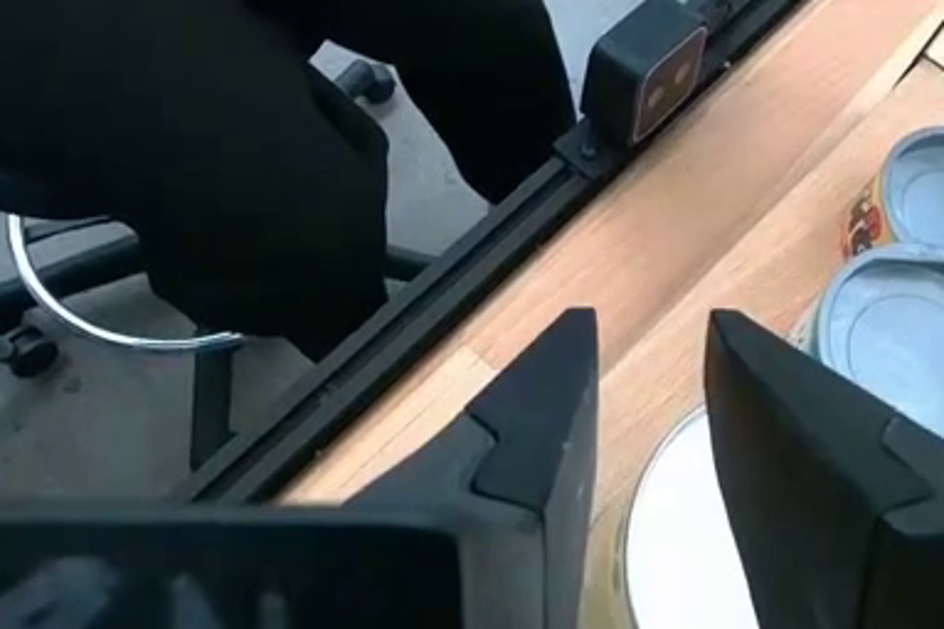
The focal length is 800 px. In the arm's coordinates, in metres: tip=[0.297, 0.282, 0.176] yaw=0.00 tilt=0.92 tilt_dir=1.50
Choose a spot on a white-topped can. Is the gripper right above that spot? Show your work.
White-topped can: pixel (664, 556)
Going straight down, the gripper lands at: (557, 567)
Error right in the image ~ 0.008 m
Error up in the image ~ -0.019 m
Image right, in the arm's axes = (cos(yaw), sin(yaw)) = (cos(0.00), sin(0.00)) = (1.000, 0.000)
Image up, in the arm's axes = (-sin(yaw), cos(yaw)) = (0.000, 1.000)
Move = error right * image right + error up * image up = 0.008 * (1.000, 0.000) + (-0.019) * (0.000, 1.000) = (0.008, -0.019) m
Target = tip + move = (0.297, 0.282) + (0.008, -0.019) = (0.305, 0.263) m
Length of the move = sqrt(0.008**2 + (-0.019)**2) = 0.021 m
Lined up (within 0.02 m)? 0.021 >= 0.02, so no
